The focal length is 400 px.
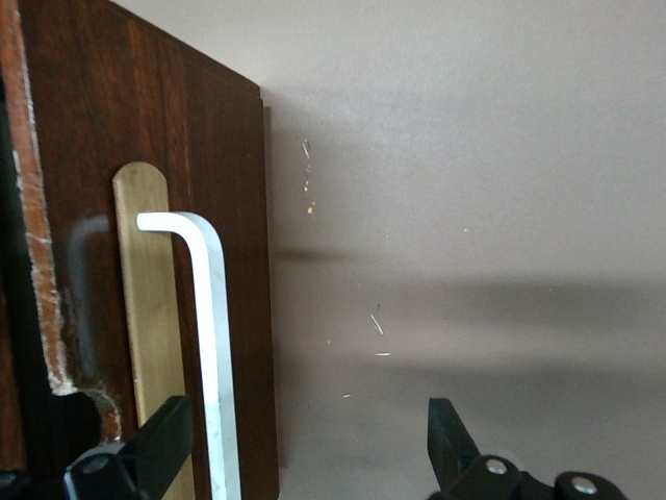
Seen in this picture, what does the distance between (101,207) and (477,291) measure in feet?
0.771

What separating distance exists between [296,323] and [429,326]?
0.105m

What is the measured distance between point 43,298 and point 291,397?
9.27 inches

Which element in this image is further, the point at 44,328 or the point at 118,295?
the point at 118,295

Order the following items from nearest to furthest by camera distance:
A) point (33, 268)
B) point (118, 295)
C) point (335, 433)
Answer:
point (33, 268)
point (118, 295)
point (335, 433)

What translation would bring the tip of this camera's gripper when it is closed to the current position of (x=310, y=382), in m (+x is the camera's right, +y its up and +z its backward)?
(-0.011, -0.043, -0.166)

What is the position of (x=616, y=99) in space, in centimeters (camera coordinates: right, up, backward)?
(17.3, 9.6, -24.6)

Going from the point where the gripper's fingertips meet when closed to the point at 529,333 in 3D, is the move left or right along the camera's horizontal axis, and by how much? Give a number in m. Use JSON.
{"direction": "right", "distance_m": 0.145}

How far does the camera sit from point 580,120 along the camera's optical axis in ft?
0.830

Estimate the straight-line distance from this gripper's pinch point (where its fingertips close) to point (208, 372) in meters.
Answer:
0.045

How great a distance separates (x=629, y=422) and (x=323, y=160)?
0.914 feet

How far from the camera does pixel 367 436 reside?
0.324 m

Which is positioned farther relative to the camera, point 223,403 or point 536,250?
point 536,250

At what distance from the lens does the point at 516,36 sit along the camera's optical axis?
0.256 metres

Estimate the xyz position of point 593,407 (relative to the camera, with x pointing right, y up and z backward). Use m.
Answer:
(0.177, -0.105, -0.275)

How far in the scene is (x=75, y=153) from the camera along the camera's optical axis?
0.462 ft

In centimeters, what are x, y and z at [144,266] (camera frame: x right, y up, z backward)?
(-7.9, -0.5, -16.5)

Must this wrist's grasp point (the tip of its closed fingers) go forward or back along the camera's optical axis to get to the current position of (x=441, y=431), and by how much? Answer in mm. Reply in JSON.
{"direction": "back", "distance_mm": 36}

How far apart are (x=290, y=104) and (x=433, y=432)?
24.6 centimetres

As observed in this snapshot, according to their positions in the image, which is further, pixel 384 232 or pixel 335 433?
pixel 335 433

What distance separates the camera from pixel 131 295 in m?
0.158

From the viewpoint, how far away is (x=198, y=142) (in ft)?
0.706

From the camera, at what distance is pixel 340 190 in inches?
11.82

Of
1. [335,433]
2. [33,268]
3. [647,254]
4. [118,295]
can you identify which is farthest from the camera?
[335,433]

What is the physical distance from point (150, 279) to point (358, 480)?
26.0 centimetres

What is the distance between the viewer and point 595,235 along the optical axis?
0.260 meters

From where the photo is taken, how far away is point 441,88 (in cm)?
27.2
